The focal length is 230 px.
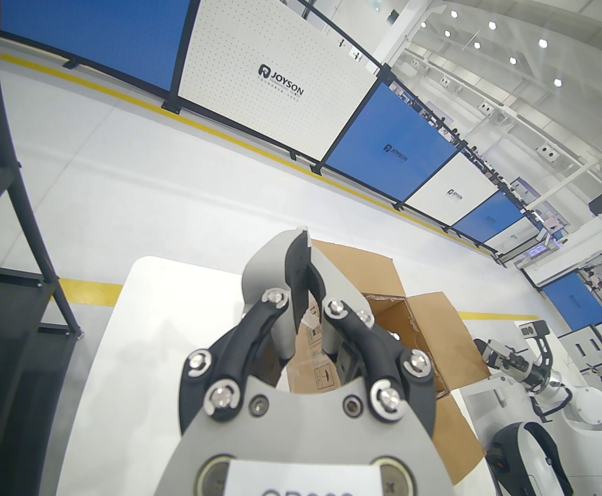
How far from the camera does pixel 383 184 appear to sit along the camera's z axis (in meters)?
2.818

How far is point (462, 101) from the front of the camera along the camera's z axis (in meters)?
4.285

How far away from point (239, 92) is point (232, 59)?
0.236m

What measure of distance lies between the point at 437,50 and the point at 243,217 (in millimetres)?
6177

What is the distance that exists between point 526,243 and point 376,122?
4040mm

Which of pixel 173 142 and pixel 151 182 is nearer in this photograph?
pixel 151 182

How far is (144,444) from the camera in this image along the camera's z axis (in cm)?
30.4

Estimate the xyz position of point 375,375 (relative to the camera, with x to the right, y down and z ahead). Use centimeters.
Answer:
(2.1, 3.8, 6.5)

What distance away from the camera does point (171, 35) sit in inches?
57.79

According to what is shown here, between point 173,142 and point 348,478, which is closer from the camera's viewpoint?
point 348,478

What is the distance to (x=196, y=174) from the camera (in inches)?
62.03

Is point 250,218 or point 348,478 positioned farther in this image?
point 250,218

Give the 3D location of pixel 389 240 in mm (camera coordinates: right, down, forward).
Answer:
(920, -89, 2431)

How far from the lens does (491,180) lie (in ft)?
9.518

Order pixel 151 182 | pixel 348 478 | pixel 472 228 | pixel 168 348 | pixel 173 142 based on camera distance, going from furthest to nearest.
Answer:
1. pixel 472 228
2. pixel 173 142
3. pixel 151 182
4. pixel 168 348
5. pixel 348 478

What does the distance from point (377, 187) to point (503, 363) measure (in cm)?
263.4

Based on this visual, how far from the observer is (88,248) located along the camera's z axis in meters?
0.958

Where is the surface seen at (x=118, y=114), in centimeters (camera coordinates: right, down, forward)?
(-135.4, -97.4, 153.8)

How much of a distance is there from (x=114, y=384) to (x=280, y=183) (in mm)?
1894

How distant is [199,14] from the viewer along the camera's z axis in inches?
54.95

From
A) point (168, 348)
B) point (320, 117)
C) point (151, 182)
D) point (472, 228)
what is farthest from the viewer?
point (472, 228)

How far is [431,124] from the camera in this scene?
2271 millimetres

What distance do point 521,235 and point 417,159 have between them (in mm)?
3016
